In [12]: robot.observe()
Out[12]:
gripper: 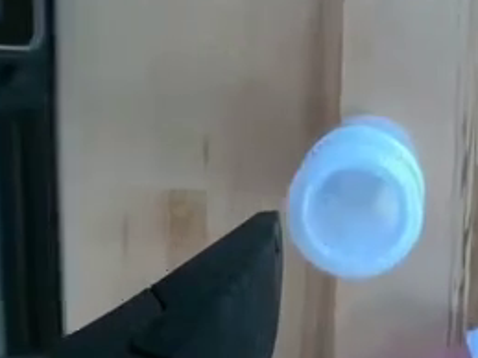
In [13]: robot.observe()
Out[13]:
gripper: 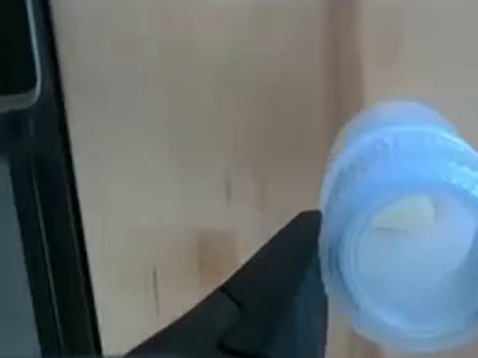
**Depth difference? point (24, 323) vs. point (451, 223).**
around 0.136 m

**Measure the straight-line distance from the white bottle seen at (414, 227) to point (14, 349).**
around 0.178 m

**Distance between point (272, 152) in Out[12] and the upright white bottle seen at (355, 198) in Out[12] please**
around 0.069 m

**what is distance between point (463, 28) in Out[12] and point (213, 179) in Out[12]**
around 0.094 m

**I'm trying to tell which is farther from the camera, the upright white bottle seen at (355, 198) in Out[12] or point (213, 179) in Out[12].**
point (213, 179) in Out[12]

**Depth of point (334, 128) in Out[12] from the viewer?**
around 0.188 m

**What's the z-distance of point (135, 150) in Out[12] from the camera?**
around 0.207 m

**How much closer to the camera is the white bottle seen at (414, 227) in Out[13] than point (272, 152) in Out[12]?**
0.105 m

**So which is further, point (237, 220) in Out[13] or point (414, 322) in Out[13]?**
point (237, 220) in Out[13]

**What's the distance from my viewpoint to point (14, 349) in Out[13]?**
around 0.227 m

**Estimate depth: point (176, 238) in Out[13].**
around 0.197 m

